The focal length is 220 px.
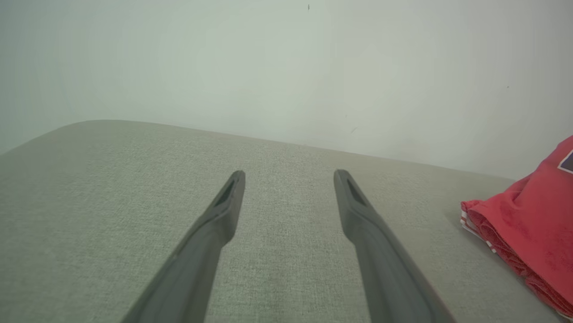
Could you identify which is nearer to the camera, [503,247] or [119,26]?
[503,247]

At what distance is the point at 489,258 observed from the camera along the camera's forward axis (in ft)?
0.771

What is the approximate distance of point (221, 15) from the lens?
0.435 m

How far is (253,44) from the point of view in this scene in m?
0.465

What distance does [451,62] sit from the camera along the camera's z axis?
506mm

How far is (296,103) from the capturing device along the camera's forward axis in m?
0.538

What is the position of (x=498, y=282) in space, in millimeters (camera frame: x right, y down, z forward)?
(219, 116, 210)

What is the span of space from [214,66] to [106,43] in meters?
0.229

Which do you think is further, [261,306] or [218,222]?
[261,306]

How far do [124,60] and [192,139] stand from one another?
296 millimetres

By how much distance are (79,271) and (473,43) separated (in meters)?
0.778

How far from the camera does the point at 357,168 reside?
14.31 inches

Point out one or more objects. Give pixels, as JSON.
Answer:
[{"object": "garment", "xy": [532, 233]}]

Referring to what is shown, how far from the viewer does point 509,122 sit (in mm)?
596

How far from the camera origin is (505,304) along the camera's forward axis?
191 millimetres

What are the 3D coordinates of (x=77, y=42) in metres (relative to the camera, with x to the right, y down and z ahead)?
(-0.444, -0.271, 0.433)

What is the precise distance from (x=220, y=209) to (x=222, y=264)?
0.117 metres

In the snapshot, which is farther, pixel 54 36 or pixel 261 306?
pixel 54 36
